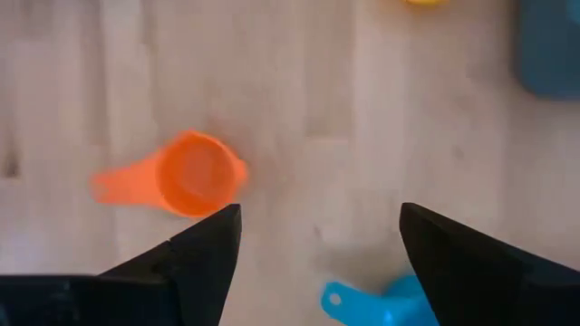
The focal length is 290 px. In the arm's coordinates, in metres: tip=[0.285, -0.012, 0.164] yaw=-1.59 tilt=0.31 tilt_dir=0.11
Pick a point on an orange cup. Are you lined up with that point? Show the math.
Orange cup: at (186, 181)
Spot straight below the gripper: (310, 175)
Error right in the image ~ -0.119 m
Error up in the image ~ -0.007 m
Image right, in the arm's axes = (cos(yaw), sin(yaw)) = (cos(-1.59), sin(-1.59)) = (-0.019, -1.000)
Image up, in the arm's axes = (-sin(yaw), cos(yaw)) = (1.000, -0.019)
Move = error right * image right + error up * image up = -0.119 * (-0.019, -1.000) + (-0.007) * (1.000, -0.019) = (-0.005, 0.119) m
New position = tip + move = (0.285, -0.012) + (-0.005, 0.119) = (0.280, 0.107) m
Distance to move = sqrt((-0.005)**2 + 0.119**2) = 0.119 m
Lined up (within 0.02 m)? 0.119 >= 0.02, so no
